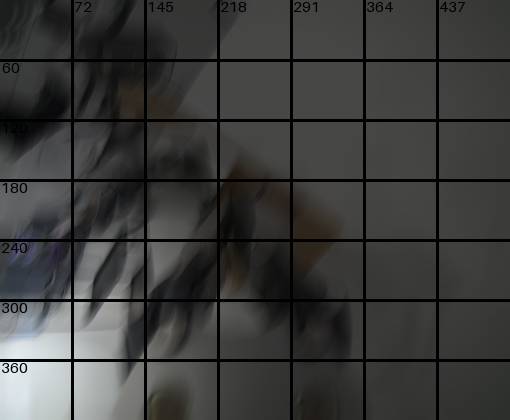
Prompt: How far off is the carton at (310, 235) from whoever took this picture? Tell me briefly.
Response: I'd say 151 mm.

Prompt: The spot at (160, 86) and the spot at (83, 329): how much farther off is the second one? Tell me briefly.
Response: The spot at (83, 329) sits 182 mm further back.

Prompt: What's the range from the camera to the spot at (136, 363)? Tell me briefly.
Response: Roughly 53 mm from the viewpoint.

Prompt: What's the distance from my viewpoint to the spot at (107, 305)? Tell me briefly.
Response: It's roughly 2127 mm from the lens.

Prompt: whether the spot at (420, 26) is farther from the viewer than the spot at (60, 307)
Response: no

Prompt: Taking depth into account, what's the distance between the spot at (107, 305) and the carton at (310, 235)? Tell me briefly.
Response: Just about 2806 mm.

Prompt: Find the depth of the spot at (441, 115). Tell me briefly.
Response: About 141 mm.

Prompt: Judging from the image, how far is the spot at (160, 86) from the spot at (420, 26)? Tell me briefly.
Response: Approximately 269 mm.

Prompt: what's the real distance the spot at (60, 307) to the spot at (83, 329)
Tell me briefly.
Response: About 4947 mm apart.

